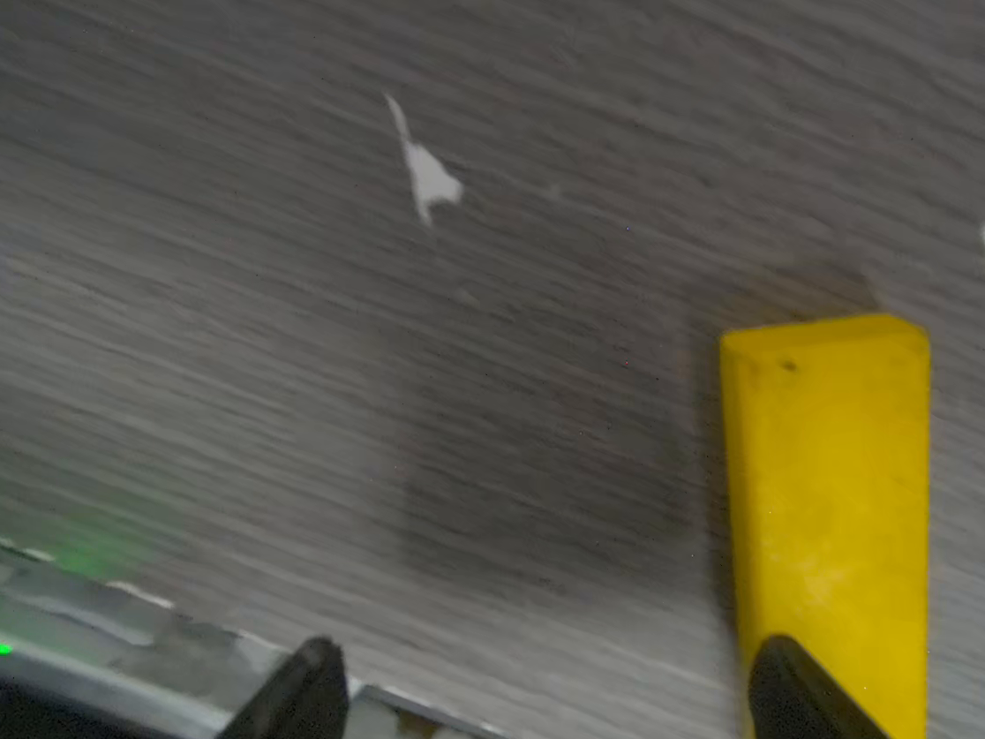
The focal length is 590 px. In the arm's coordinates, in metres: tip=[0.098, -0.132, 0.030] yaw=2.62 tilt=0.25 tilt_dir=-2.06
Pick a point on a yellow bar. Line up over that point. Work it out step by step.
Yellow bar: at (824, 388)
Going straight down, the gripper lands at: (535, 578)
Error right in the picture: about 0.043 m
Error up in the picture: about 0.043 m
Picture right, in the arm's axes = (cos(yaw), sin(yaw)) = (cos(2.62), sin(2.62)) = (-0.867, 0.498)
Picture up, in the arm's axes = (-sin(yaw), cos(yaw)) = (-0.498, -0.867)
Move = error right * picture right + error up * picture up = 0.043 * (-0.867, 0.498) + 0.043 * (-0.498, -0.867) = (-0.059, -0.016) m
Goal = tip + move = (0.098, -0.132) + (-0.059, -0.016) = (0.039, -0.148) m
Length of the move = sqrt((-0.059)^2 + (-0.016)^2) = 0.061 m
Lined up already (within 0.02 m)? 0.061 >= 0.02, so no
